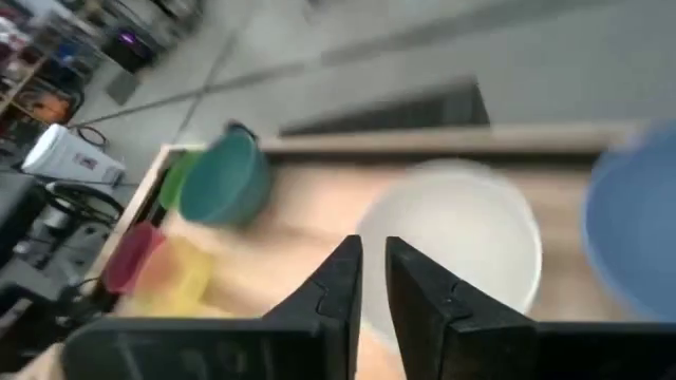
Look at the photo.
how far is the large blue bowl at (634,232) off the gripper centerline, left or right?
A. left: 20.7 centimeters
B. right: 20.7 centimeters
B. right: 20.7 centimeters
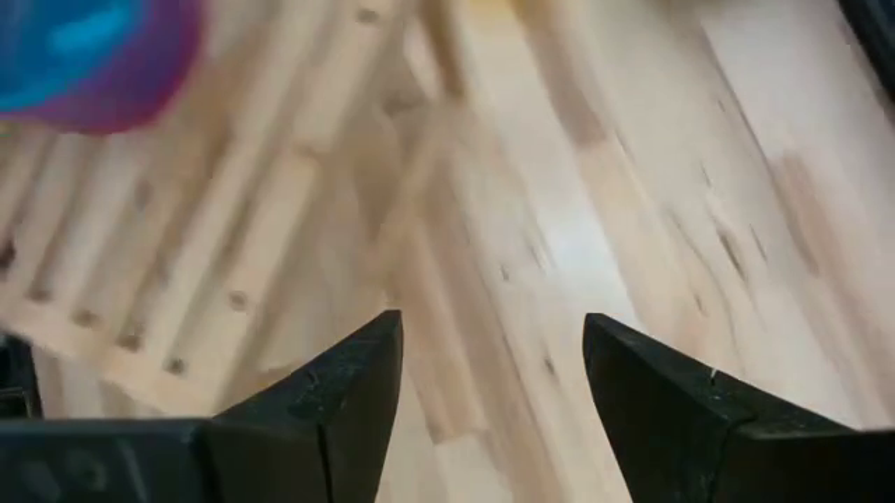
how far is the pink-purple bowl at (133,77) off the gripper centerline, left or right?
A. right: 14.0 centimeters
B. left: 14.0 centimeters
B. left: 14.0 centimeters
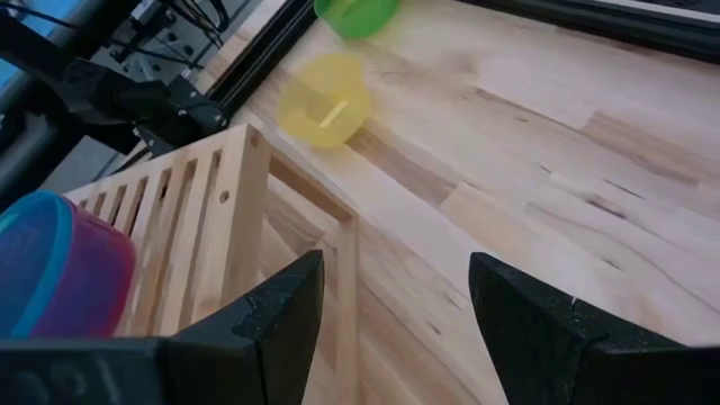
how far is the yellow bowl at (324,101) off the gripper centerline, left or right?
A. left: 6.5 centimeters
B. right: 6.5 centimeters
A. left: 6.5 centimeters
